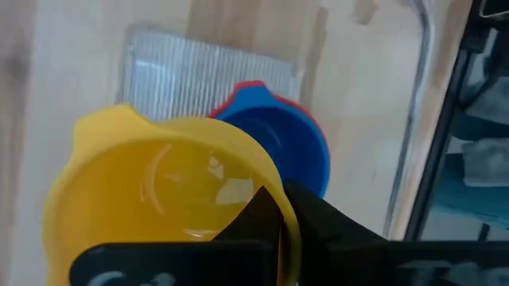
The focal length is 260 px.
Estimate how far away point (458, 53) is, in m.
0.231
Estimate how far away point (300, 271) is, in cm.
7.9
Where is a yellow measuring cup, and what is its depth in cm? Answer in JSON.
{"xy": [167, 191], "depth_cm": 11.9}
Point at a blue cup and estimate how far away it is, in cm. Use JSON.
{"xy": [280, 141], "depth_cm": 17.9}
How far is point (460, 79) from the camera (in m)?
0.233
